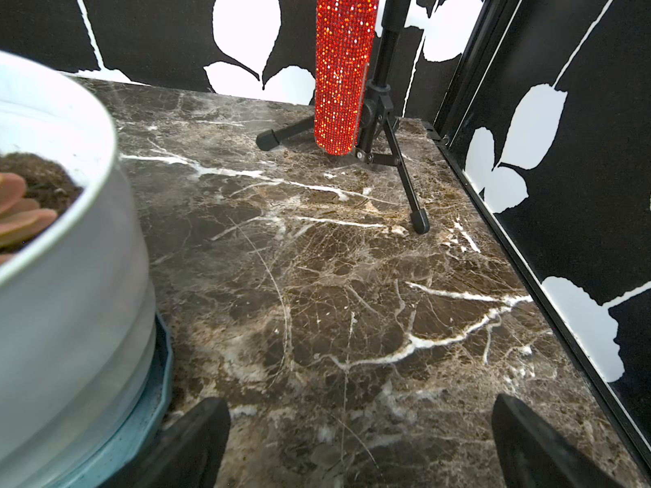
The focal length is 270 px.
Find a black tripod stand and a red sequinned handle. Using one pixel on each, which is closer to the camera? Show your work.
Black tripod stand: at (378, 117), depth ≈ 25.8 cm
Red sequinned handle: at (345, 17), depth ≈ 16.4 cm
Compare the depths: 16.4 < 25.8
Closer: red sequinned handle
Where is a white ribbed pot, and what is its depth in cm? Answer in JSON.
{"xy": [63, 307], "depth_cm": 6.4}
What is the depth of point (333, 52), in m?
0.18
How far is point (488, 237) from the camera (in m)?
0.28
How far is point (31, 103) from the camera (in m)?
0.09
